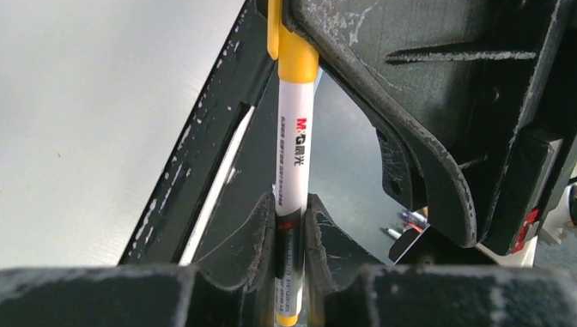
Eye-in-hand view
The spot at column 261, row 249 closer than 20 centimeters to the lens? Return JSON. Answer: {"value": true}
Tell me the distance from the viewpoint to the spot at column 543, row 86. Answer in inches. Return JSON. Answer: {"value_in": 5}
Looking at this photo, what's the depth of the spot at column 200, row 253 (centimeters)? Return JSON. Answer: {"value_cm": 37}
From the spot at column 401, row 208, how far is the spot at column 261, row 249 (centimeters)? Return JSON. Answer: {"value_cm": 52}
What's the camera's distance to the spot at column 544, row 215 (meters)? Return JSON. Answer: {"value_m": 0.14}
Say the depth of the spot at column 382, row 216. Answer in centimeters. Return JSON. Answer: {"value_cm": 55}
